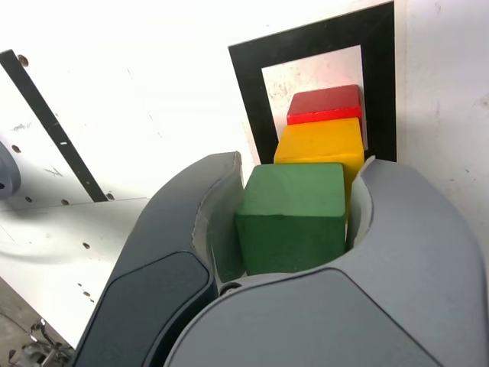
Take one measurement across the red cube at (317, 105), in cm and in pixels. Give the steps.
Physical span: about 4.0 cm
Opposite edges: (290, 105), (360, 105)
Span in pixels = 360 - 290 = 70 px
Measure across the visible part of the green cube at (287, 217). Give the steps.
Physical span: about 3.8 cm
Opposite edges: (236, 220), (344, 215)
Span in pixels = sqrt((344 - 236)^2 + (220 - 215)^2) = 108 px
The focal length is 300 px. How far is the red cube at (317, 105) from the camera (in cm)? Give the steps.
Distance from the camera = focal length * physical span / span in pixels = 300 * 4.0 / 70 = 17.1 cm
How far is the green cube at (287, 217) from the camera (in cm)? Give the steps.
Distance from the camera = focal length * physical span / span in pixels = 300 * 3.8 / 108 = 10.6 cm
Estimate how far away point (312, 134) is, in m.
0.15
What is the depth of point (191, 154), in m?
0.25
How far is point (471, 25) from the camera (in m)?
0.16
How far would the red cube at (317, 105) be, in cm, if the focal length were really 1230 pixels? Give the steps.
Distance from the camera = focal length * physical span / span in pixels = 1230 * 4.0 / 70 = 70.3 cm
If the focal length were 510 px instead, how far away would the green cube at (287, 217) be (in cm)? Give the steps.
Distance from the camera = focal length * physical span / span in pixels = 510 * 3.8 / 108 = 17.9 cm
